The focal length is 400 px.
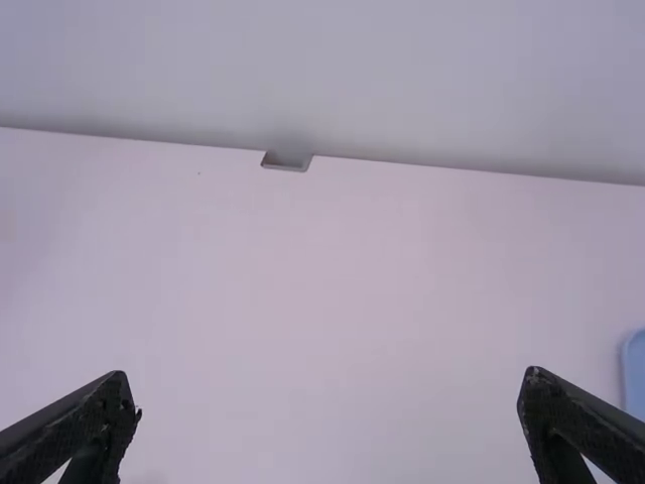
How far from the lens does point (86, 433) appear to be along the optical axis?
0.077 metres

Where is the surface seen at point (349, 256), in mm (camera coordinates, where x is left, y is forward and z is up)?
(-27, 419, -10)

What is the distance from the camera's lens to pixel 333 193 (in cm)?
47.4

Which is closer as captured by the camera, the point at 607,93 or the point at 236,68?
the point at 607,93

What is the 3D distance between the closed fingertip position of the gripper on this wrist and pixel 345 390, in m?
0.262

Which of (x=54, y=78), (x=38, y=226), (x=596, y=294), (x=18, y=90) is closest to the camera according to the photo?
(x=596, y=294)

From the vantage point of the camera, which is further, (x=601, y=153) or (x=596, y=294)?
(x=601, y=153)

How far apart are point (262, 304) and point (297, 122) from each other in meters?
0.248

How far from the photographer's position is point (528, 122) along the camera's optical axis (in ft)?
1.403

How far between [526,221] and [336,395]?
268 millimetres

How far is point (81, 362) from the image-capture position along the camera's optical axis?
1.264 ft

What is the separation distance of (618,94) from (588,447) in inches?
17.00

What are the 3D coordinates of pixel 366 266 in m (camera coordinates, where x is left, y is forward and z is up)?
(-0.044, 0.409, -0.021)

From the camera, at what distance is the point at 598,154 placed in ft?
1.429

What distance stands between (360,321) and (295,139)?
0.915ft

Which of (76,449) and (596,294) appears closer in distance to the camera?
(76,449)

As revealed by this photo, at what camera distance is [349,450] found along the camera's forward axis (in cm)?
31.4

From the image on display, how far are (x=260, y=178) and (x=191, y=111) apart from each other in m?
0.151

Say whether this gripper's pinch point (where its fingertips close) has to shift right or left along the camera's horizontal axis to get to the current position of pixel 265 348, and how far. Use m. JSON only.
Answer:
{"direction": "left", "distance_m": 0.055}

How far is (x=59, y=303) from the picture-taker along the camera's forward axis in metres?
0.430

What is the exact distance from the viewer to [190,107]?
0.541m

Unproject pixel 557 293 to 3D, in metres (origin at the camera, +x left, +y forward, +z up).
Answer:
(-0.219, 0.366, -0.044)

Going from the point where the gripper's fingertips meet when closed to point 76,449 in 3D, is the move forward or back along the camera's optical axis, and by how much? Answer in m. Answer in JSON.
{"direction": "back", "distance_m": 0.020}

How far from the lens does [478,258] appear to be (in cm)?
39.8

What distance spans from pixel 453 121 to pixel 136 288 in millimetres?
400

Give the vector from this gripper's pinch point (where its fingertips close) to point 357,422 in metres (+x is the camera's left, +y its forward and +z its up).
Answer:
(-0.027, 0.230, -0.110)

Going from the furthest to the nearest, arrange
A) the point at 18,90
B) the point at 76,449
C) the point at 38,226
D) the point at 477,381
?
the point at 18,90 → the point at 38,226 → the point at 477,381 → the point at 76,449
